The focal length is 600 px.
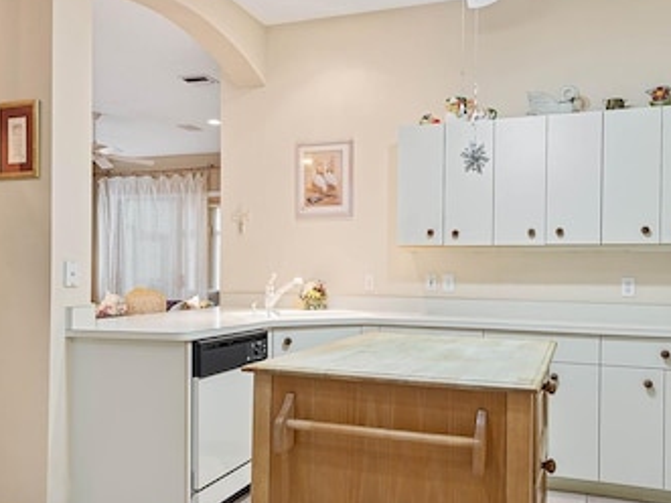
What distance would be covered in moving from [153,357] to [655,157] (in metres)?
2.72

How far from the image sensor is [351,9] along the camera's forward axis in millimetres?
4080

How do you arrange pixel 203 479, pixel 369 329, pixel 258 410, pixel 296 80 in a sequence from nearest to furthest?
1. pixel 258 410
2. pixel 203 479
3. pixel 369 329
4. pixel 296 80

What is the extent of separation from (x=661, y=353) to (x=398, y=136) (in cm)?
195

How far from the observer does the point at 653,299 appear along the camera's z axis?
3.35m

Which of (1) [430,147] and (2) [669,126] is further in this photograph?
(1) [430,147]

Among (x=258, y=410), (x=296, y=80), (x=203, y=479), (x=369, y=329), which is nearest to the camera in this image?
(x=258, y=410)

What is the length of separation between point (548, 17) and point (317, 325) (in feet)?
7.72

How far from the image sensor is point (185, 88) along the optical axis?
5.91 m

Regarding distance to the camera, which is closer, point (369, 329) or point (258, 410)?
point (258, 410)

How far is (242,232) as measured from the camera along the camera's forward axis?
14.7 feet

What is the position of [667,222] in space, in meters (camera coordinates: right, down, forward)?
(1.78, -0.15, 3.09)

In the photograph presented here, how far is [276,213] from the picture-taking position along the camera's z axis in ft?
14.3

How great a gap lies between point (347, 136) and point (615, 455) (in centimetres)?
258

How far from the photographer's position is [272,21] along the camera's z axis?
433 centimetres

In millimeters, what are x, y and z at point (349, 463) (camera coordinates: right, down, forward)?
(43, 569, 1593)

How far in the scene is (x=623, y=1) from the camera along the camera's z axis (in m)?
3.51

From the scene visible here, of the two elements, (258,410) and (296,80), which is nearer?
(258,410)

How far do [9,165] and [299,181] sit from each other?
75.2 inches

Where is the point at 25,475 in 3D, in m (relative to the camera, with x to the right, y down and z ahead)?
(-1.37, 1.00, 2.76)

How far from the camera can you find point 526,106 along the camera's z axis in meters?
3.71

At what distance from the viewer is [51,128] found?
2765mm

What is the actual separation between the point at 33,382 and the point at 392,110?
2640 millimetres
